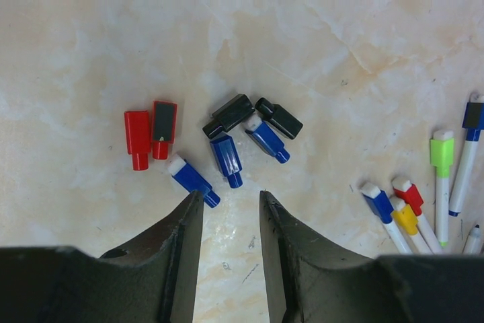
fingertip plane to the white pen at (476,238) (centimetres)	5.0
the green cap at (442,141) forward separation from the fingertips along the approach axis (centimetres)	8.4
the green cap at (442,141) left/right of gripper	right
TCP lateral offset to the white pen at (476,238) (centimetres)	25.4 right
